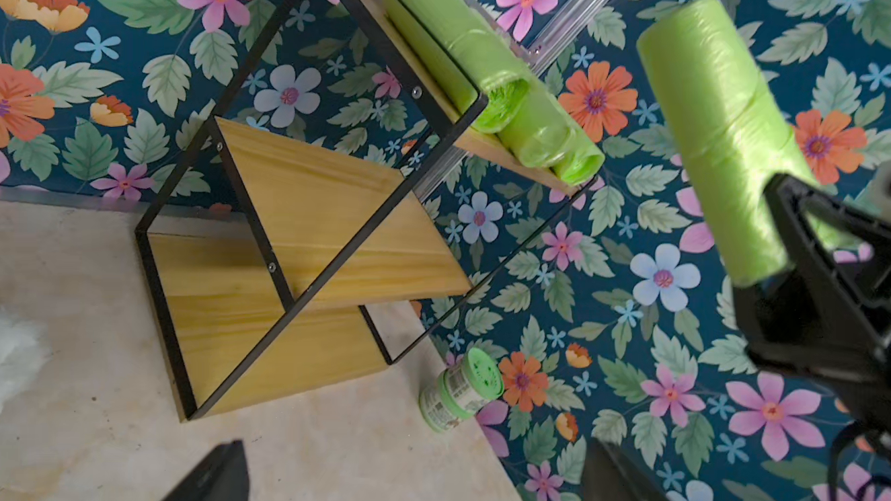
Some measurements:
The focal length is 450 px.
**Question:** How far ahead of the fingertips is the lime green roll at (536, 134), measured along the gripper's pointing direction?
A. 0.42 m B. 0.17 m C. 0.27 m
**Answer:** C. 0.27 m

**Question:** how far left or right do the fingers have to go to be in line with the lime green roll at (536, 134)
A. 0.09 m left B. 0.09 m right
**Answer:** B. 0.09 m right

